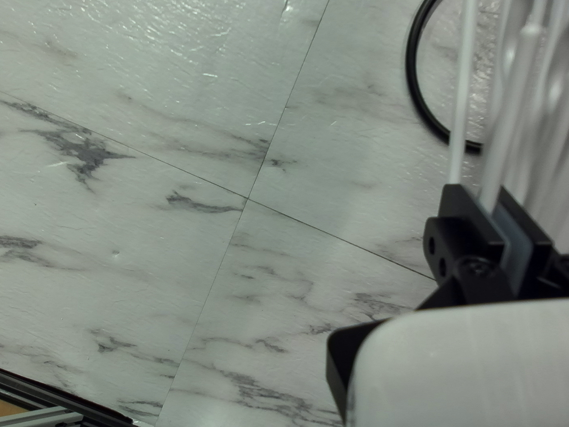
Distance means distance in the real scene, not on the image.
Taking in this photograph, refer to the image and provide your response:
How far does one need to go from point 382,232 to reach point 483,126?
12.7 centimetres

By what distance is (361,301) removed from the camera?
0.406 m

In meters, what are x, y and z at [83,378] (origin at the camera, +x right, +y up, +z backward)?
(-0.211, -0.174, -0.448)

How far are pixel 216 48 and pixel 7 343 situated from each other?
369mm

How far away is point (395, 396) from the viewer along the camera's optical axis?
6.4 centimetres

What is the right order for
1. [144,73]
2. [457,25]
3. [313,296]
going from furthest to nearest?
1. [313,296]
2. [144,73]
3. [457,25]

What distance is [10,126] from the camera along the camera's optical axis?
15.36 inches

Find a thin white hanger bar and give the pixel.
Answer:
(496, 160)

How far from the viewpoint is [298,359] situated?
1.397 ft

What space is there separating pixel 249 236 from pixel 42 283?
214 mm

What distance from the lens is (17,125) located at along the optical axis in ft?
1.277

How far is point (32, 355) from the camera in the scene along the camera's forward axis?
0.446 metres

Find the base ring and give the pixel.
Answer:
(414,89)

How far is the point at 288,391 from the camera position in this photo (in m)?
0.435

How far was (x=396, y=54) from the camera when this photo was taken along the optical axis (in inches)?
13.88

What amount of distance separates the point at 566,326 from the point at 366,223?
0.318 m

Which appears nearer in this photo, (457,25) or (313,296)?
(457,25)

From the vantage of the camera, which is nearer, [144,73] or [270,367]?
[144,73]

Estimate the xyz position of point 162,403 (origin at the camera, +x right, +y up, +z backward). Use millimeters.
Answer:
(-129, -202, -449)
